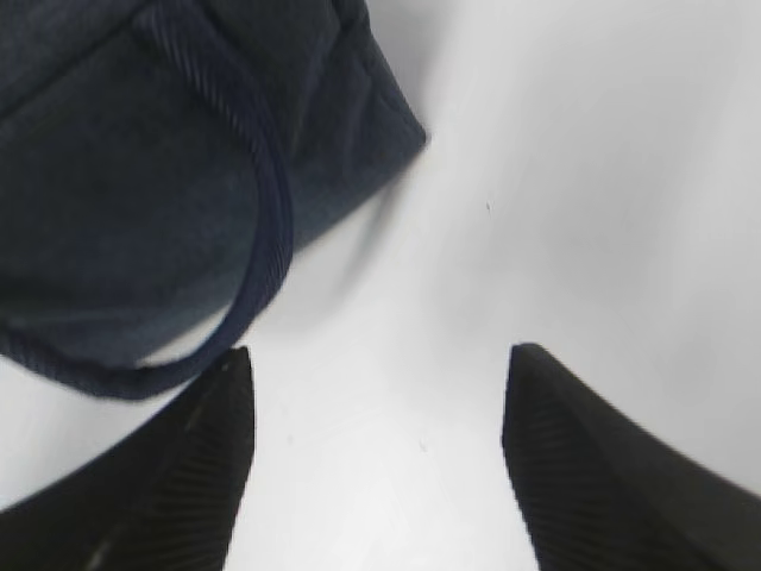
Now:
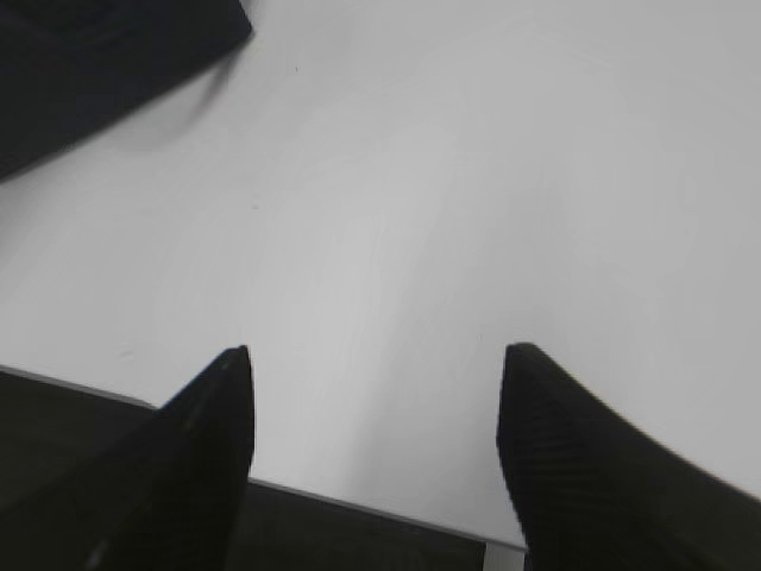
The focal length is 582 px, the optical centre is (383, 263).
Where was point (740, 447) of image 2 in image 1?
out of view
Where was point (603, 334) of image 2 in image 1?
out of view
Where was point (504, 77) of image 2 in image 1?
out of view
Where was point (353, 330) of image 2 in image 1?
out of view
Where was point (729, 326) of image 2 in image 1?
out of view
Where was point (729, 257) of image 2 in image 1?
out of view
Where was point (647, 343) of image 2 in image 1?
out of view
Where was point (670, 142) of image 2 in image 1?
out of view
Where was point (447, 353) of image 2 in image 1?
out of view
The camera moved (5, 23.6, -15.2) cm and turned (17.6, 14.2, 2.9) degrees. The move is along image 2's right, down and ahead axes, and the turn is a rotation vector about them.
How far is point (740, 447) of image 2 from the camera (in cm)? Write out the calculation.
In image 1: out of view, so can't triangulate
Depth by eye ~ 32.5 cm
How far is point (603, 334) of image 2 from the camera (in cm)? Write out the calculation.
In image 1: out of view, so can't triangulate
Depth by eye ~ 35.7 cm
